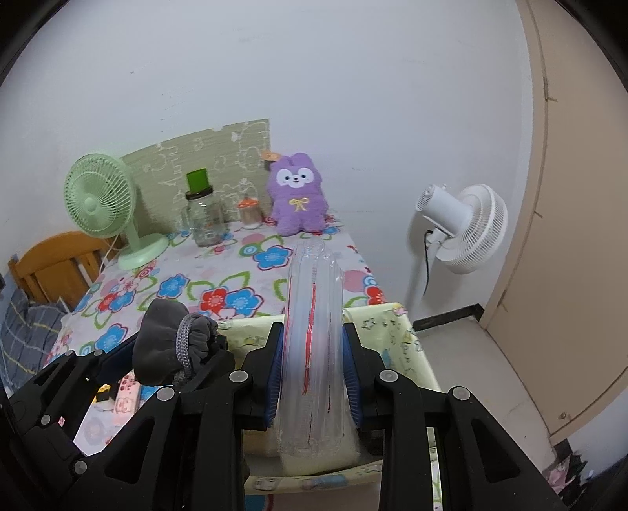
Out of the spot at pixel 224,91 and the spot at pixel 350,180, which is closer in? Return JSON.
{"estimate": "spot at pixel 224,91"}
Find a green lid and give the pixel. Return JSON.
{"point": [197, 180]}
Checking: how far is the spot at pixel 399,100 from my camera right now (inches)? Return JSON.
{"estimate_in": 21}
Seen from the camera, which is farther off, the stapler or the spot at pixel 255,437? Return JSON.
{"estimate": null}
